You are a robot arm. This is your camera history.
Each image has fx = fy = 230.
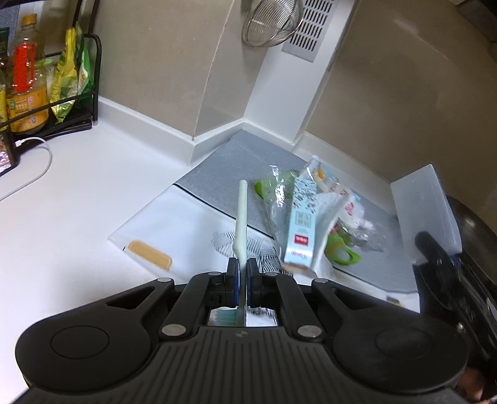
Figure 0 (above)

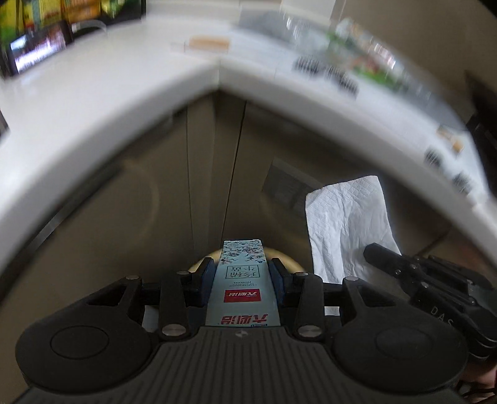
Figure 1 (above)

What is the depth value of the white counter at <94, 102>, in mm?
157 millimeters

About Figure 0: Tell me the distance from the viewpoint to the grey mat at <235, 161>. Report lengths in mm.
470 millimeters

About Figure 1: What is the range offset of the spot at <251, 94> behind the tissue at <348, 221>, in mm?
69 millimeters

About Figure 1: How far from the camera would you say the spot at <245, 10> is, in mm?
355 millimeters

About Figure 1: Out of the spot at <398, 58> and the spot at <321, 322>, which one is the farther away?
The spot at <398, 58>

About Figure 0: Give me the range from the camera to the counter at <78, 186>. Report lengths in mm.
309 millimeters

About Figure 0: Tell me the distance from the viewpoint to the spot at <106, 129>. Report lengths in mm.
454 millimeters

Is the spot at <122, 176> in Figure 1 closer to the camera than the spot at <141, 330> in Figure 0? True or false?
False

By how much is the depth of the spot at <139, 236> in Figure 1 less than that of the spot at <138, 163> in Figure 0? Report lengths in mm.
93 millimeters

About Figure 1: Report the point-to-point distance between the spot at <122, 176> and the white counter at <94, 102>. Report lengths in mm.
84 millimeters

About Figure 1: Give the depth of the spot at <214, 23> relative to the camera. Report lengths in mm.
373 millimeters

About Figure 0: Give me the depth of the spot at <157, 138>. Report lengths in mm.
422 millimeters

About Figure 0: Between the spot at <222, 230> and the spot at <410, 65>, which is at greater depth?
The spot at <410, 65>

